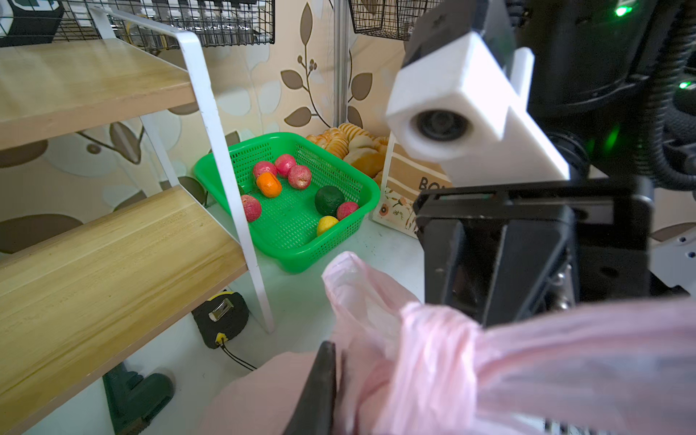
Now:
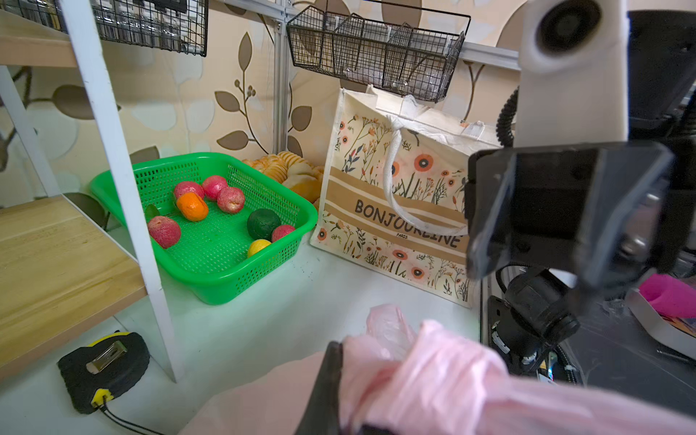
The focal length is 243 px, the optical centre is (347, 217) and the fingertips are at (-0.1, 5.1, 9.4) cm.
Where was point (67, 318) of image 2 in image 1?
[200, 287]
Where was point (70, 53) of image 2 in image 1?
[191, 91]
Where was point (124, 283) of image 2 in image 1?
[232, 260]
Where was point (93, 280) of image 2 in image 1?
[211, 257]
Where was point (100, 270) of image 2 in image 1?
[215, 249]
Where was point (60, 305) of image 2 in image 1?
[194, 276]
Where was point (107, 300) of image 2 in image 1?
[223, 273]
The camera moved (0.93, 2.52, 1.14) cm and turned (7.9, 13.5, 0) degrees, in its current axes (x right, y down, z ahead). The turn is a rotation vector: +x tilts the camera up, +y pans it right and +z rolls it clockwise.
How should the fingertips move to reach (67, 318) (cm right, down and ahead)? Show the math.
Match in image 1: (200, 287)
Lens distortion: small
Without the rotation = (200, 287) rotated by (-7.9, -13.5, 0) degrees = (94, 345)
Disparity in x = 94 - 67 = 27 px
Pixels from centre = 94 - 347 = -253 px
Depth = (focal length * move right - pixels from centre * move ahead) / disparity = (243 * 0.93 - (-253) * 1.14) / 27 = (225.99 - (-288.42)) / 27 = 514.41 / 27 = 19.1 cm
Right of the camera ≈ -22.1 cm
Down from the camera ≈ 7.4 cm
Offset = (right, down, depth) - fingertips = (-22.1, 7.4, 19.1) - (-0.1, 5.1, 9.4) = (-22.0, 2.3, 9.7) cm
Between the fingers? no
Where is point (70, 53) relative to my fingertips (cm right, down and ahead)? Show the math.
Match in image 1: (191, 91)
Lens distortion: small
Without the rotation = (191, 91) rotated by (-7.9, -13.5, 0) degrees = (109, 110)
Disparity in y = 110 - 53 = 57 px
Pixels from centre = 110 - 217 = -107 px
Depth = (focal length * move down - pixels from centre * move ahead) / disparity = (243 * 2.52 - (-107) * 1.14) / 57 = (612.36 - (-121.98)) / 57 = 734.34 / 57 = 12.9 cm
Right of the camera ≈ -14.8 cm
Down from the camera ≈ -8.2 cm
Offset = (right, down, depth) - fingertips = (-14.8, -8.2, 12.9) - (-0.1, 5.1, 9.4) = (-14.7, -13.3, 3.5) cm
Between the fingers? no
